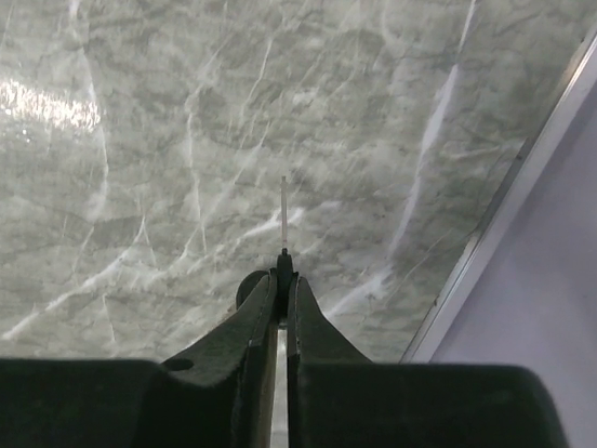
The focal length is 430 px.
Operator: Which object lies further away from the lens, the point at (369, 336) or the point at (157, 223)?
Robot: point at (369, 336)
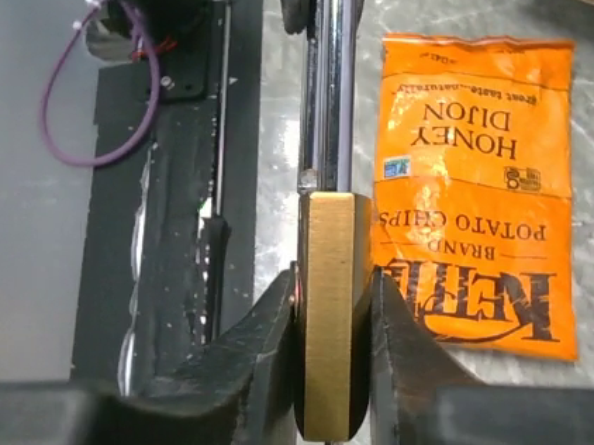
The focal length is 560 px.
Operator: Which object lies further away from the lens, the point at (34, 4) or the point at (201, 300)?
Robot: point at (34, 4)
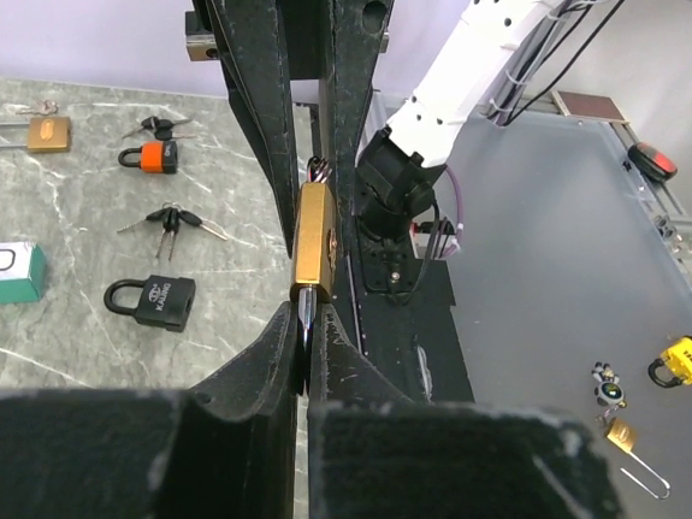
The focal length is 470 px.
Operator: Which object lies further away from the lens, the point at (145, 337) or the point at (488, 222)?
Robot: point at (488, 222)
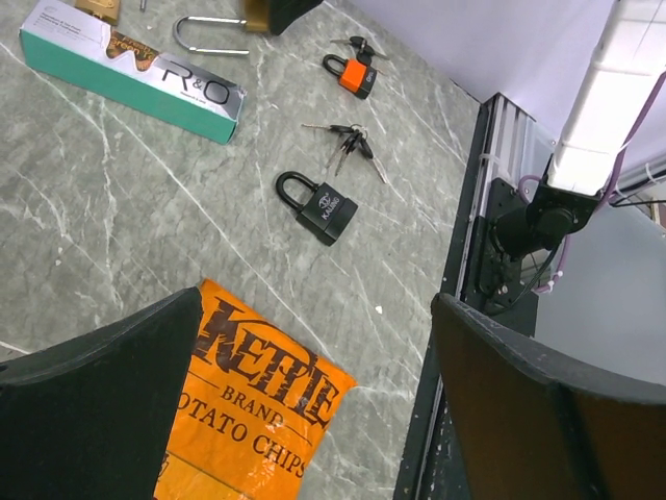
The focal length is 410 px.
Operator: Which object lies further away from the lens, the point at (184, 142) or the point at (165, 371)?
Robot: point at (184, 142)
